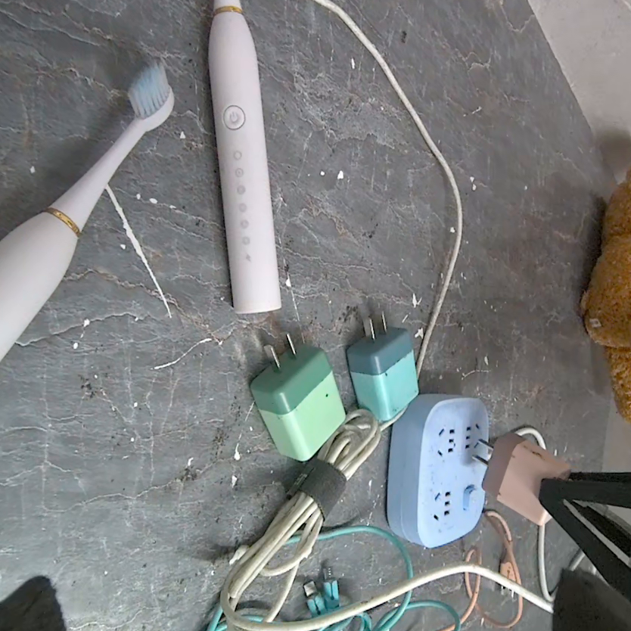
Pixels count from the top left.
Quick one: is the green adapter @ [295, 391] under 8 centimeters wide?
=> yep
Would the teal adapter @ [381, 356] go between two walls 7 centimeters apart?
=> yep
the green adapter @ [295, 391] vs the power strip, which is further away
=> the power strip
